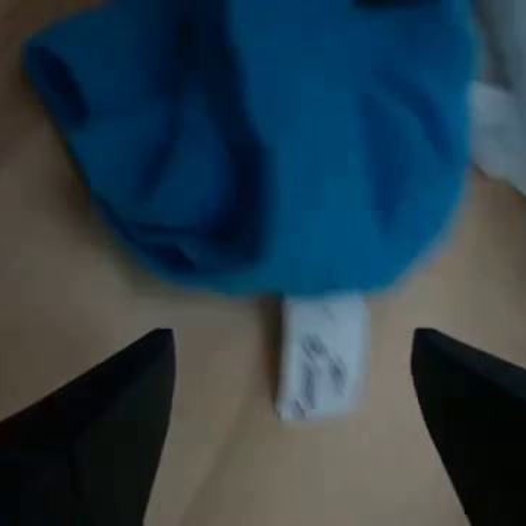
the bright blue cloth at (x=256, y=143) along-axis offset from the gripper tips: 5.2 cm
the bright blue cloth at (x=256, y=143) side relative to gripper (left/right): left
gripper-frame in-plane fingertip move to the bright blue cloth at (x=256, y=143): 1.1 cm left; 4.2 cm up
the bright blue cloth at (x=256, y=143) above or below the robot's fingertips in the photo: above
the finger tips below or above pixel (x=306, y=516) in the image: above
